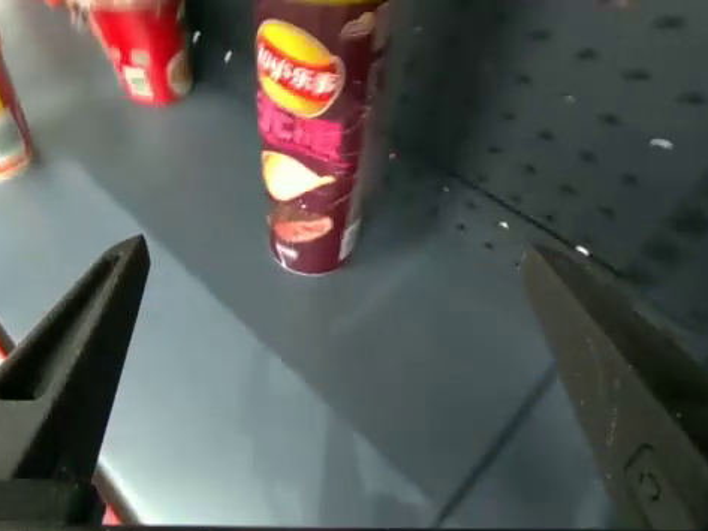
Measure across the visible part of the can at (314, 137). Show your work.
True size ≈ 6.2 cm
Endpoints: (261, 137), (365, 137)
Size in pixels = 365 - 261 = 104 px
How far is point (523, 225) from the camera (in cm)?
33.1
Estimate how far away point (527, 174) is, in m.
0.307
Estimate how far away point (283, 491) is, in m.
0.284
